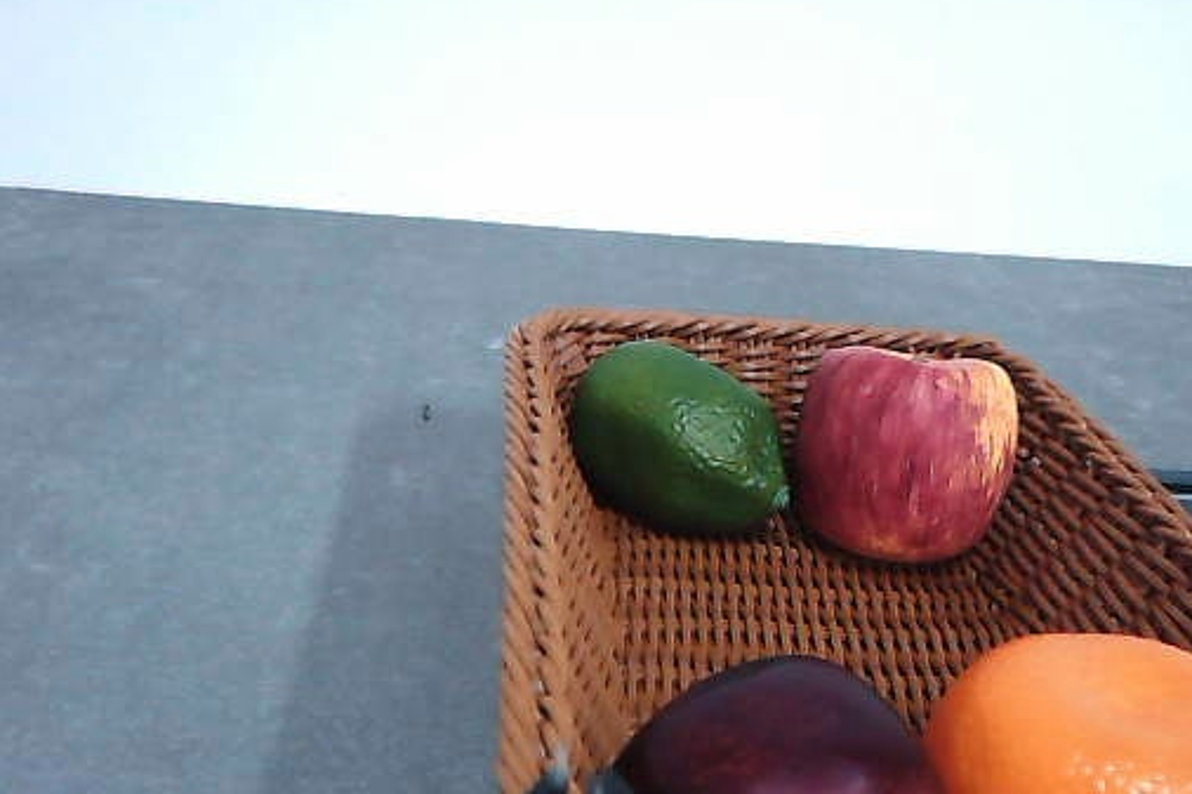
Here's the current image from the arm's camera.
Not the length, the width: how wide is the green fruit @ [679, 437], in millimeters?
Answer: Approximately 80 millimeters.
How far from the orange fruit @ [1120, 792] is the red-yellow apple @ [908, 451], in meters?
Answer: Around 0.146 meters.
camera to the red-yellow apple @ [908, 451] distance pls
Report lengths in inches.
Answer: Roughly 13.0 inches from the viewpoint.
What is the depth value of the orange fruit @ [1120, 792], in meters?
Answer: Estimated at 0.206 meters.
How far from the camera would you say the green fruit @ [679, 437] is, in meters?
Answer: That's 0.346 meters.
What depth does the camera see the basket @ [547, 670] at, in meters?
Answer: It's 0.223 meters away.
